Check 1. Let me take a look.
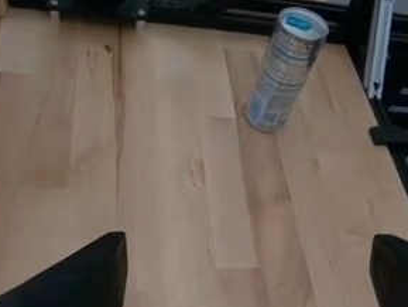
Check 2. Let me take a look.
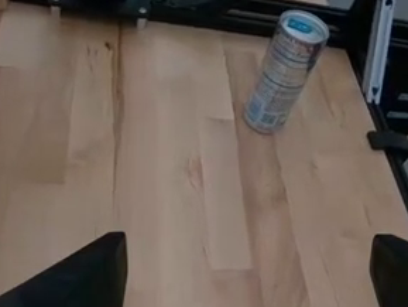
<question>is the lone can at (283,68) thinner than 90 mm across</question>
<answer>yes</answer>
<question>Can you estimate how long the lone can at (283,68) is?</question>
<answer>~141 mm</answer>
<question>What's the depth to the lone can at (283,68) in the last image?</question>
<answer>~470 mm</answer>
